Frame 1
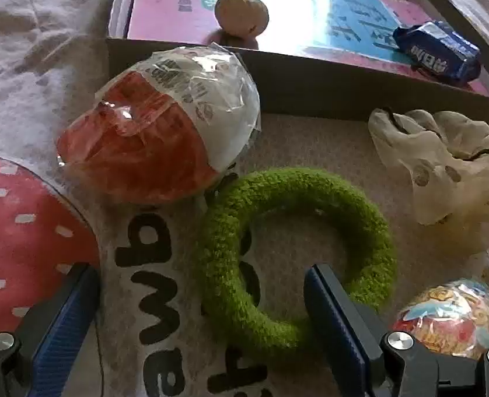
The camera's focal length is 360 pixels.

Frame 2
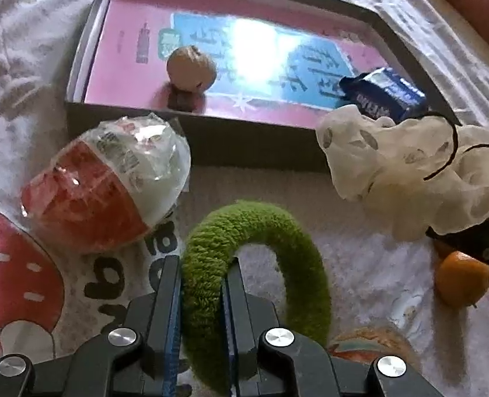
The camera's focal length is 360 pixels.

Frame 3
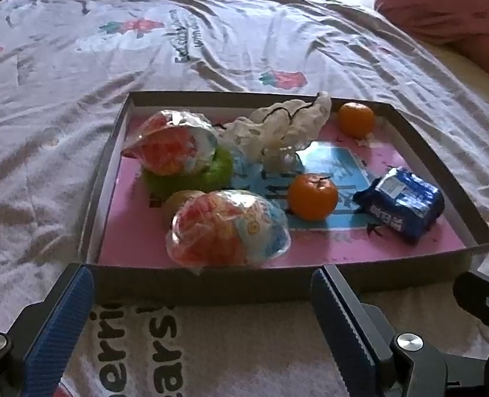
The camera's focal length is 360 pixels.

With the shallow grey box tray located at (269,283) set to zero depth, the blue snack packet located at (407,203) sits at six centimetres.
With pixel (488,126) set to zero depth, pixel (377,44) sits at twenty centimetres.
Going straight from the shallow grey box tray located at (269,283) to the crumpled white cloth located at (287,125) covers fourteen centimetres.
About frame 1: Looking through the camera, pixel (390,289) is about twelve centimetres away.
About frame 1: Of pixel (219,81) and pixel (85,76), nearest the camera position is pixel (219,81).
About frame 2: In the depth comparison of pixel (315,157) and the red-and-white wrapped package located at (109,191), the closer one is the red-and-white wrapped package located at (109,191).
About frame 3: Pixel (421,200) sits twenty-seven centimetres from the camera.
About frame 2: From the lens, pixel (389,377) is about seven centimetres away.
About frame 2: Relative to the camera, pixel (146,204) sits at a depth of fourteen centimetres.
